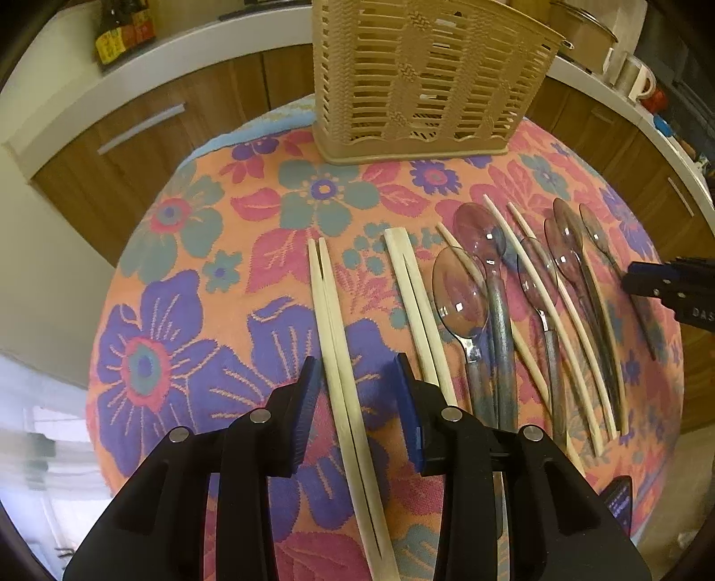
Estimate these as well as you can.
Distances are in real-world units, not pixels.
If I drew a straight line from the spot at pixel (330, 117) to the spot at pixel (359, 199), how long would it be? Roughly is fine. 61 millimeters
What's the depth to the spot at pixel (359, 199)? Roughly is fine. 174 millimeters
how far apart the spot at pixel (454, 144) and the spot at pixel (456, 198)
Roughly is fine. 57 millimeters
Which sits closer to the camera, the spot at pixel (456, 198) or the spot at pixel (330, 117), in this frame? the spot at pixel (330, 117)
